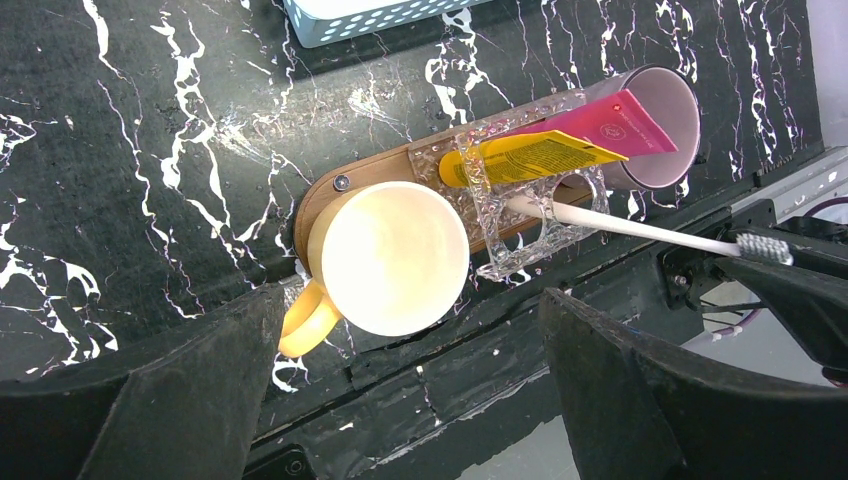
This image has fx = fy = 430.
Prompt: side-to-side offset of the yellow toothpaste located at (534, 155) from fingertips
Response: 6.4 centimetres to the right

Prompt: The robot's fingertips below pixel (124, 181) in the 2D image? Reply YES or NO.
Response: YES

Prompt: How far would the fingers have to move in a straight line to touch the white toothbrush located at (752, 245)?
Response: 17.8 centimetres

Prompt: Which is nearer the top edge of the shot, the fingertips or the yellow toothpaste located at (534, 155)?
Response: the yellow toothpaste located at (534, 155)

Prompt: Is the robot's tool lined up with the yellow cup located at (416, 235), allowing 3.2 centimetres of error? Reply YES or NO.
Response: NO

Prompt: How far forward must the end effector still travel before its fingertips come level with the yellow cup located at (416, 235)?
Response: 7.9 centimetres

